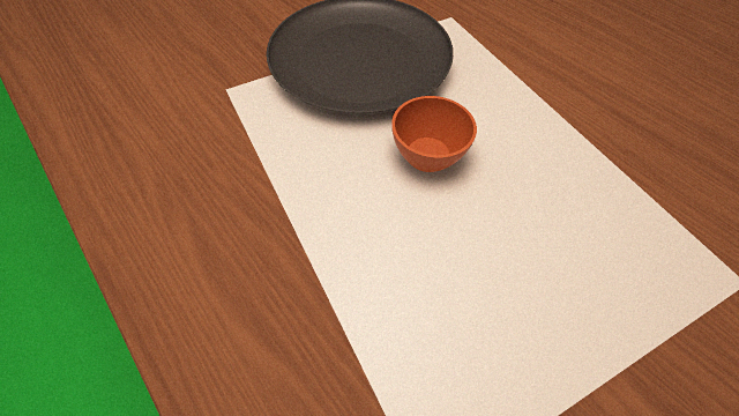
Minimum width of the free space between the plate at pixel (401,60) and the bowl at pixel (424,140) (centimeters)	2
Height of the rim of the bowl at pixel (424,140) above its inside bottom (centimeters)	4
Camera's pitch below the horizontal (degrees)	57
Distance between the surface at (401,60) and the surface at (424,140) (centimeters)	13
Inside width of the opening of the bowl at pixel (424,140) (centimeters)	7
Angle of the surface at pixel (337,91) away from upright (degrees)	90
